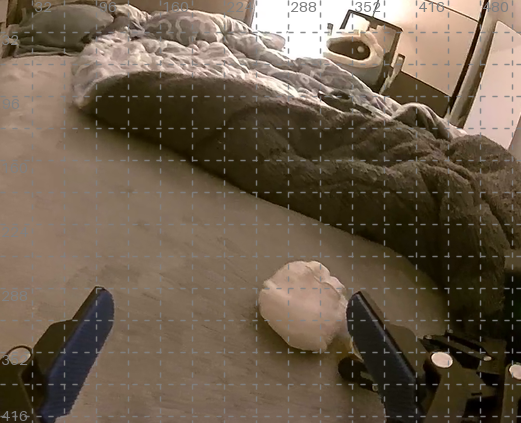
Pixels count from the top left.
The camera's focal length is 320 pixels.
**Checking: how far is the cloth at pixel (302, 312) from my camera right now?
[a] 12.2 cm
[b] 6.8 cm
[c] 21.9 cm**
c

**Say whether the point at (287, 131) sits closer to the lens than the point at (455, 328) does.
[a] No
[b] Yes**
a

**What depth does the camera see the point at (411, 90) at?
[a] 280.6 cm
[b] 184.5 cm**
b

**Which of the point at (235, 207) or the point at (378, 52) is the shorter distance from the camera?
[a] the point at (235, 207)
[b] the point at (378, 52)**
a

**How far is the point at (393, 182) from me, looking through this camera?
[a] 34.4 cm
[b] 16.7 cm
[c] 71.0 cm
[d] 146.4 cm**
a

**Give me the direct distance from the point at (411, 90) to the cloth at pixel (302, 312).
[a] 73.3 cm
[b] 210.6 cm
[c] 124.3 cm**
b

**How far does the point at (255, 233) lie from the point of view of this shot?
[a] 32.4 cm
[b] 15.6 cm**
a

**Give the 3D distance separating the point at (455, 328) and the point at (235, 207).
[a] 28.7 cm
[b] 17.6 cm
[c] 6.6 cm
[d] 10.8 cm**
a

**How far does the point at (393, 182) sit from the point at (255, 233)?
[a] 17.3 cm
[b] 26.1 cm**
a

